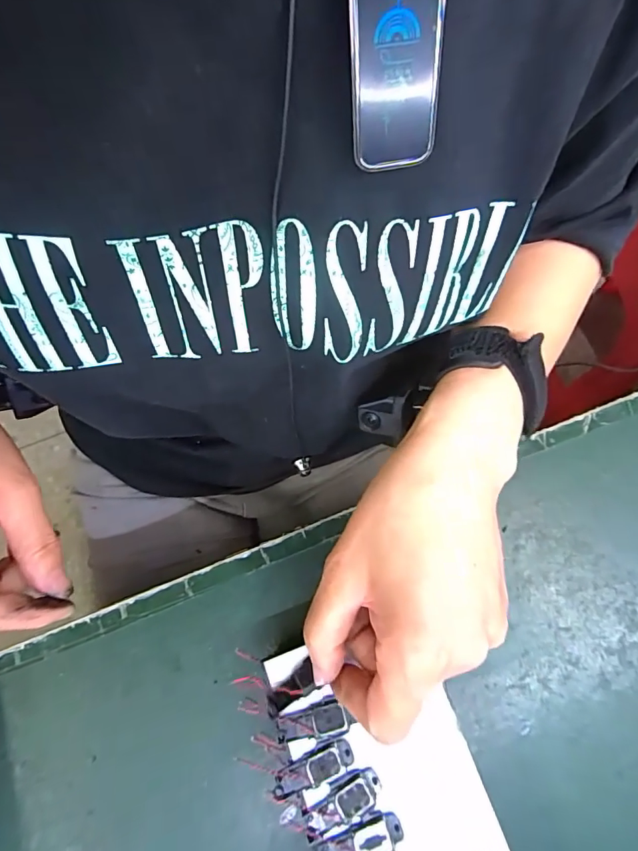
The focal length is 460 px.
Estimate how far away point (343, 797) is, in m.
0.21
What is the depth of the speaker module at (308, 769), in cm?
22.1
